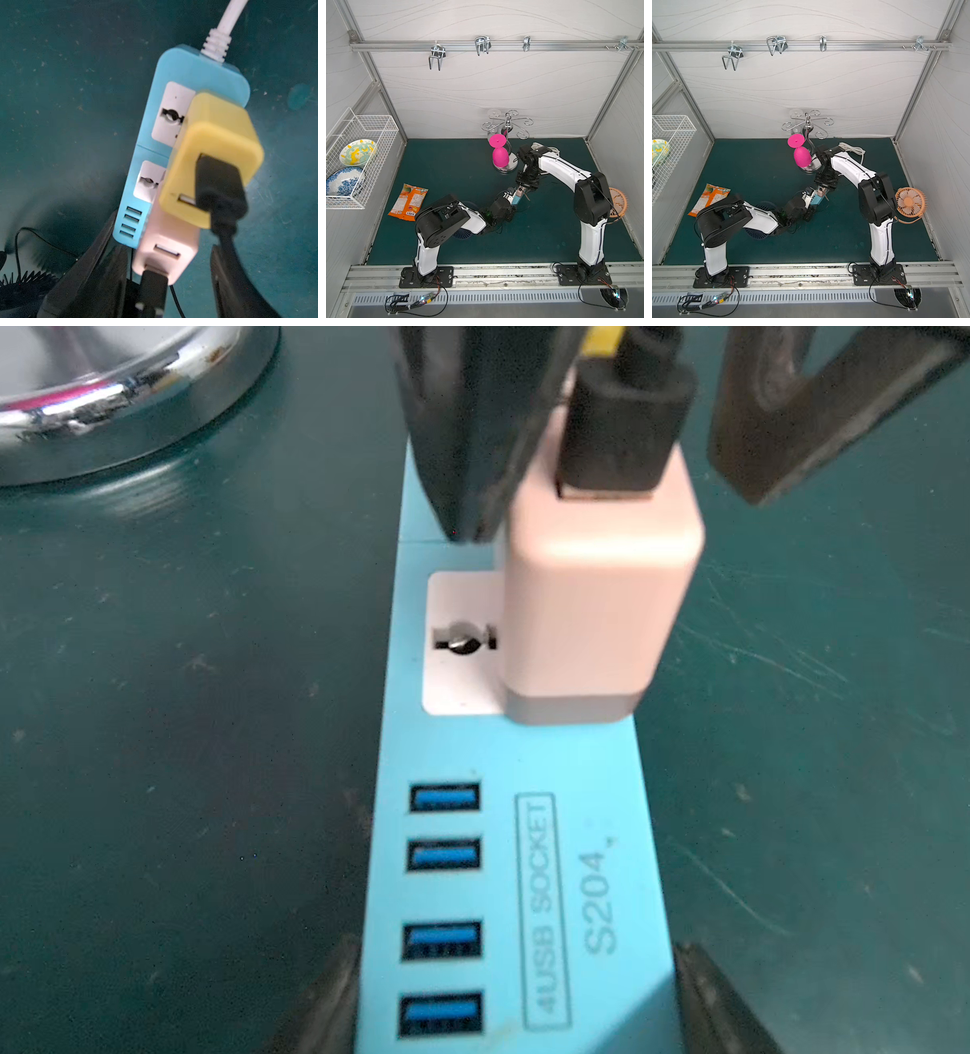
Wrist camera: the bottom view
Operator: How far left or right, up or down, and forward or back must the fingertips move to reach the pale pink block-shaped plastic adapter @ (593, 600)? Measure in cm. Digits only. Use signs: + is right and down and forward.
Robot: +1.0, -6.3, +0.9
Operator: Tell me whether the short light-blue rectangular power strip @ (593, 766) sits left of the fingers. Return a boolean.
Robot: false
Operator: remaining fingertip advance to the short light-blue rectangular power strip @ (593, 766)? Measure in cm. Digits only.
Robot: 1.5
